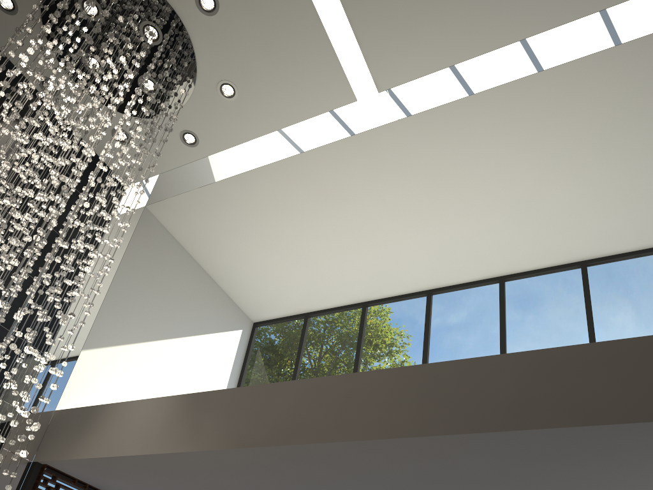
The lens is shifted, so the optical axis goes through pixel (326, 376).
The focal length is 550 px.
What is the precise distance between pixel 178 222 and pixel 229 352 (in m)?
1.80

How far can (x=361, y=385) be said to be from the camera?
355cm

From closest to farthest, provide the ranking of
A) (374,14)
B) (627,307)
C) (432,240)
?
(374,14) < (627,307) < (432,240)

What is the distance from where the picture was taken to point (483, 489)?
147 inches

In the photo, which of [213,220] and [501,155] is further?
[213,220]

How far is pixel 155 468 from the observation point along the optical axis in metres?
4.39

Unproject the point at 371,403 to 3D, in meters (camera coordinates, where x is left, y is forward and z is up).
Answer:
(-0.28, 3.44, -0.17)

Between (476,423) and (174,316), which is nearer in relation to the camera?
(476,423)

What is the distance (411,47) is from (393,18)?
263 millimetres

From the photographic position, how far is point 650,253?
5731 mm

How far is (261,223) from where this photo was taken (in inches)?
246

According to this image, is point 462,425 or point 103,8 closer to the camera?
point 462,425

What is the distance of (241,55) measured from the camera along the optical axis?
461 centimetres

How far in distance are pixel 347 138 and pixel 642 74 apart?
2423mm

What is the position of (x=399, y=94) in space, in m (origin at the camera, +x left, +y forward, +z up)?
(-0.62, 4.70, 2.42)

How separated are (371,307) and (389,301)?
0.82ft

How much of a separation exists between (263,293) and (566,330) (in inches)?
149

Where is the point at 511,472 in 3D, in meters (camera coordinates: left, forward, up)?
(-1.15, 3.41, -0.59)

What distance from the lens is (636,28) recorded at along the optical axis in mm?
4010

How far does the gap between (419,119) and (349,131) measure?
642 mm

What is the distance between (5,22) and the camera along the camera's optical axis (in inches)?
184

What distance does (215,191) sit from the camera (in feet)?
19.5

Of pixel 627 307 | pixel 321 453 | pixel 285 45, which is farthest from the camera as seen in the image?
pixel 627 307
